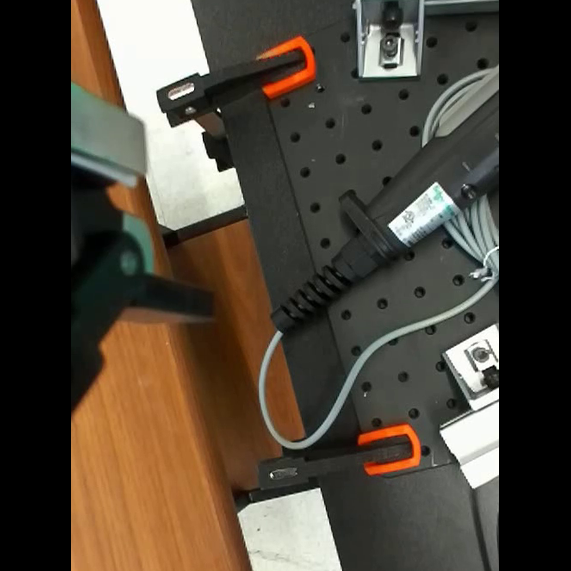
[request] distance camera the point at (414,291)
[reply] About 42.4 centimeters.
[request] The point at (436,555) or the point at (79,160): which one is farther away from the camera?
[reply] The point at (436,555).
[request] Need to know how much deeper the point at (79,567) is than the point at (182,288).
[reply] About 29.8 centimeters.
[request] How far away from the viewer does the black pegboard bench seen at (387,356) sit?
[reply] About 42.0 centimeters.
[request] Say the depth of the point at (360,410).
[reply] About 41.6 centimeters.
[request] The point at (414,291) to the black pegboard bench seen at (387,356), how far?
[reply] About 4.6 centimeters.
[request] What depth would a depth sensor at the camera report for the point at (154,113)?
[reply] About 129.1 centimeters.
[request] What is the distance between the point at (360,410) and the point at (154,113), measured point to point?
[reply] About 101.4 centimeters.
